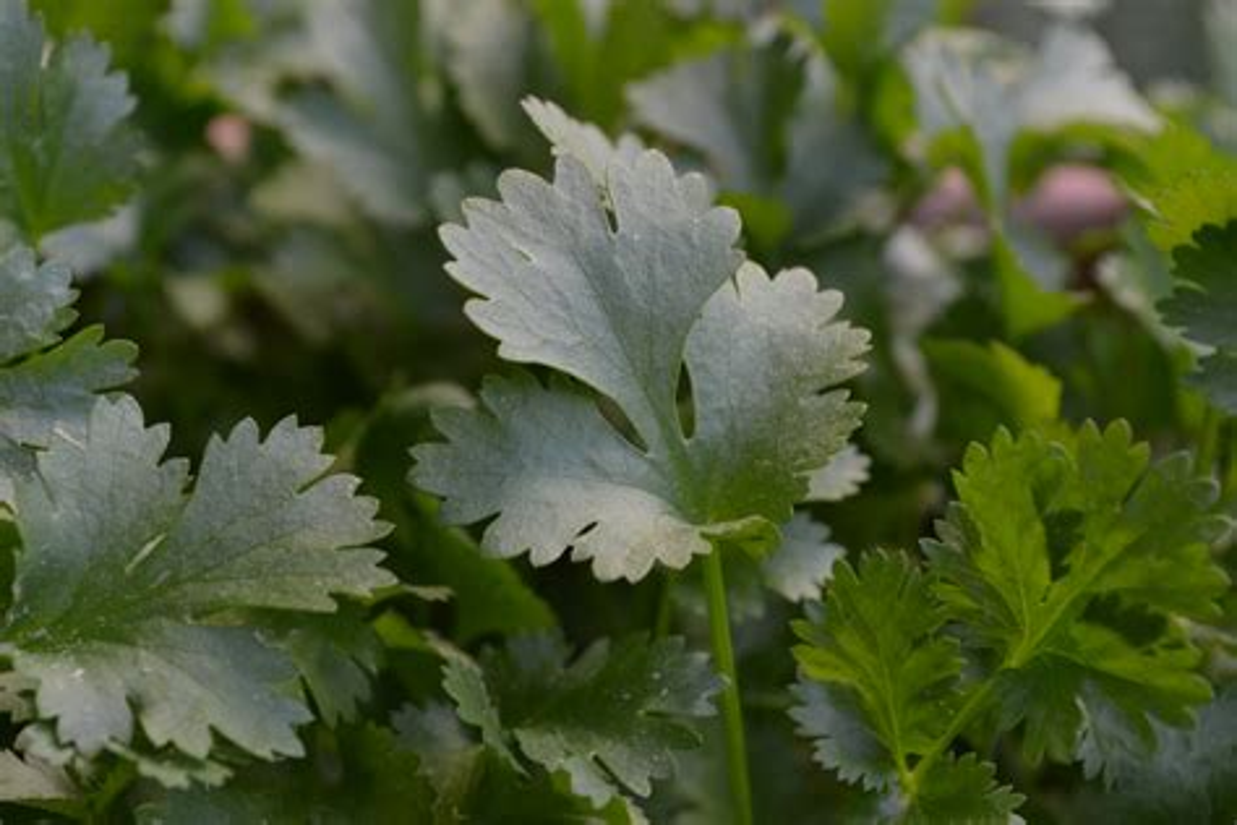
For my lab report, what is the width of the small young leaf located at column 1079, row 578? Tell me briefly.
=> Approximately 2.9 centimeters.
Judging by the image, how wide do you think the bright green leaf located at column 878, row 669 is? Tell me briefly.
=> About 1.5 centimeters across.
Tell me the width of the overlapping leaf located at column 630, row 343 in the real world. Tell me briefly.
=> Probably around 4.4 centimeters.
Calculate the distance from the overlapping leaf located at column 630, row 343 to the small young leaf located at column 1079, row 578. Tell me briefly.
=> Roughly 5.0 centimeters in a straight line.
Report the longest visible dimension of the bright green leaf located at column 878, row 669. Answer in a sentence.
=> My estimate is 2.2 centimeters.
